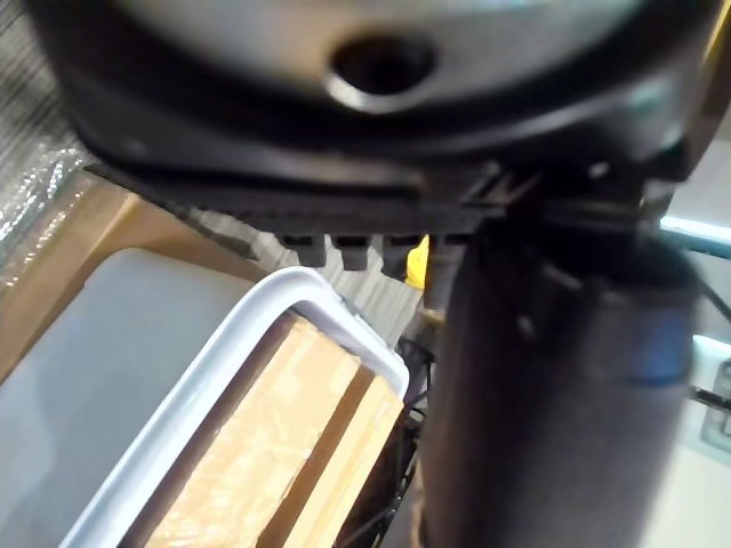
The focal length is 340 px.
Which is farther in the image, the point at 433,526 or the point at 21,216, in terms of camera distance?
the point at 21,216

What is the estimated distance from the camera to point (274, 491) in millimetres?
359

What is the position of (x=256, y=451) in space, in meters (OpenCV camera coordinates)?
(-0.114, 0.141, 0.309)

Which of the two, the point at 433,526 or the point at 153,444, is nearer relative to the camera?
the point at 433,526

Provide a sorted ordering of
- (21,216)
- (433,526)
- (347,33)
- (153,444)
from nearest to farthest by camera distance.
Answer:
(347,33) < (433,526) < (153,444) < (21,216)

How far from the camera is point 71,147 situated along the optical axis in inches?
20.57

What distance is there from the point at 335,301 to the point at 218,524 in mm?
223

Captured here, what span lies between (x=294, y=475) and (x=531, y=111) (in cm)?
41.6

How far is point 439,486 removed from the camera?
2.53 inches

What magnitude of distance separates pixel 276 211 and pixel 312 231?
0.018 metres

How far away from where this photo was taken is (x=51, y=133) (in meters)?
0.497

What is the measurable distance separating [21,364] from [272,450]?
1.178 feet

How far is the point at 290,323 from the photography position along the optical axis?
0.287 metres

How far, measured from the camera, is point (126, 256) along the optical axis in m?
0.430

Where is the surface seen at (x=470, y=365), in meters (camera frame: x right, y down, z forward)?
(0.014, 0.012, 0.056)

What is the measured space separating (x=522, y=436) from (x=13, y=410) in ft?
1.851

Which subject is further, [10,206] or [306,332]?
[10,206]

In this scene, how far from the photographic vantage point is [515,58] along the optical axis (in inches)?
1.71

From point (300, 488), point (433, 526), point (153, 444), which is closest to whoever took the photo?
point (433, 526)

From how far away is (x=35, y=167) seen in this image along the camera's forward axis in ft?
1.637

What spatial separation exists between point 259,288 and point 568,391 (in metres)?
0.250

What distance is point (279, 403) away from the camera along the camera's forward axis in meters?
0.305

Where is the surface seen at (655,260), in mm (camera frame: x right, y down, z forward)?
(36, -4, 46)
